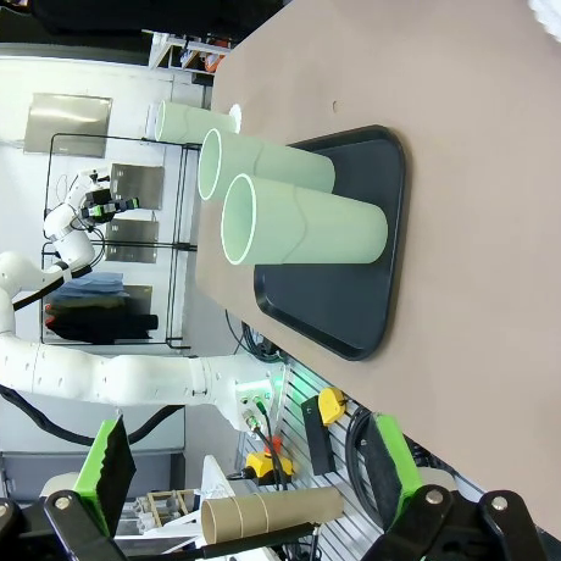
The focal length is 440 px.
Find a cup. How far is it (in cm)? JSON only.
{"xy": [276, 222], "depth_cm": 38.5}
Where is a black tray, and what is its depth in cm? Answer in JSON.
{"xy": [335, 304], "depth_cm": 53.6}
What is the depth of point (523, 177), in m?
0.29
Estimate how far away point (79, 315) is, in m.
4.10
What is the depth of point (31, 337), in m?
4.07
